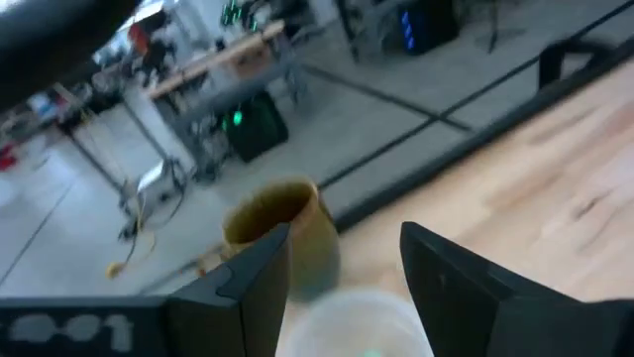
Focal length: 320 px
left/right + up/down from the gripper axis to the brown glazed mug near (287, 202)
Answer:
You'd move 4.5 cm to the left and 8.3 cm down.
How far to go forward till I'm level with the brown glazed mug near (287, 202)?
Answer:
21.9 cm or so.
